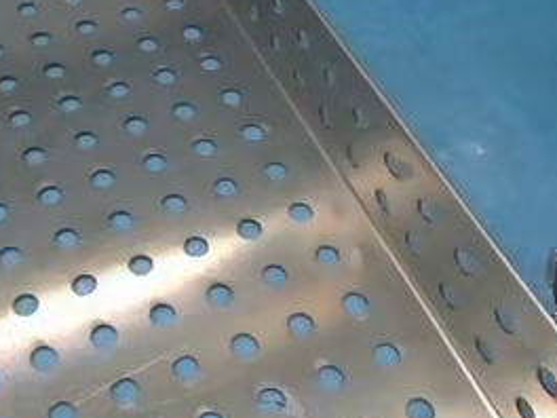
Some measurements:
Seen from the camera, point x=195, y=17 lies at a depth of 10.6 inches.
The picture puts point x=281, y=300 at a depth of 8.4 inches.
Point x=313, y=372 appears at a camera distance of 8.0 inches.
